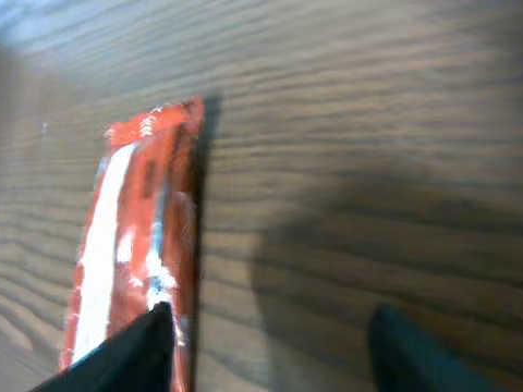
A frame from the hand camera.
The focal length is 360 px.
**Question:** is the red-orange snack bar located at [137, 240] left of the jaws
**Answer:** yep

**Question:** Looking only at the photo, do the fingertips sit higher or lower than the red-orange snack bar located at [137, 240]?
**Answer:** Lower.

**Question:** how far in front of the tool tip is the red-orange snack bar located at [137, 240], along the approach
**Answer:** 36mm.

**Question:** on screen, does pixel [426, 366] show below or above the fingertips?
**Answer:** Below.

